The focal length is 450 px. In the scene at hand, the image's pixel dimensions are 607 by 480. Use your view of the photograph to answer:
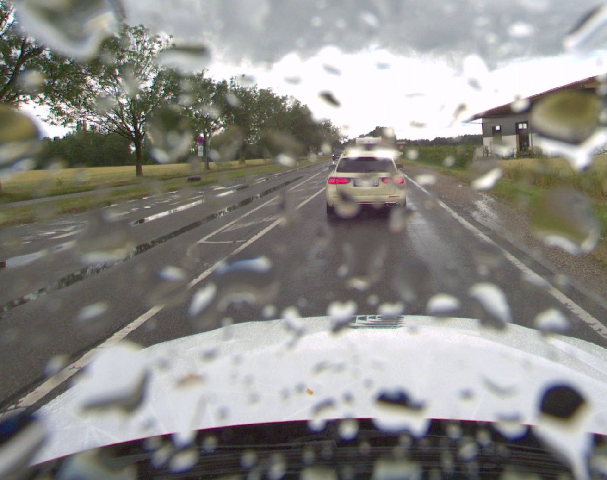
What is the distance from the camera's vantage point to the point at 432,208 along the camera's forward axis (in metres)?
10.9

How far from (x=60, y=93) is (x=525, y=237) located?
20.9 meters

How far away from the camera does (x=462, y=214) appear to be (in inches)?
387

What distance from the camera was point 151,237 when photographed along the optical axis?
30.4 ft

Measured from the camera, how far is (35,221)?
49.1ft

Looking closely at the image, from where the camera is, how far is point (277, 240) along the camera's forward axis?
7782 mm

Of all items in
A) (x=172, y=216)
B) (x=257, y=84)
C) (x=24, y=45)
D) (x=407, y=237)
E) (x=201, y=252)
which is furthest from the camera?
(x=257, y=84)

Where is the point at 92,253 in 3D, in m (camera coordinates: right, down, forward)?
(-3.39, 0.14, 8.10)

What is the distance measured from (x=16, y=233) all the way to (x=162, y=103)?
2190 cm

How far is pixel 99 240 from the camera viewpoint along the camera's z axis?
9.28m

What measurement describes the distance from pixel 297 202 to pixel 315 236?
5.31 metres

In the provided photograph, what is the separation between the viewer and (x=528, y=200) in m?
10.7

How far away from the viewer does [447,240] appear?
702cm

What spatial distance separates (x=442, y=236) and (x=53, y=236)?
8117 millimetres

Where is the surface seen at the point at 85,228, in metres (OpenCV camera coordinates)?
(-4.92, -0.35, 11.24)

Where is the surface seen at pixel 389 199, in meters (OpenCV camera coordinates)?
(1.84, -0.82, 9.27)

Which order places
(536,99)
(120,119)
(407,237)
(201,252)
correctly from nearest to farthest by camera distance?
(201,252) → (407,237) → (120,119) → (536,99)

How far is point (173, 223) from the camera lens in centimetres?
1107

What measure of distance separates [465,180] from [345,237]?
1364 cm

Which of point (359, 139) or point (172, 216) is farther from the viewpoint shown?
point (359, 139)

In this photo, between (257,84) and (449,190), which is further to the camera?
(257,84)

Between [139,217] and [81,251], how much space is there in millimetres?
4525

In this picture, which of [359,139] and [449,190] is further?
[359,139]
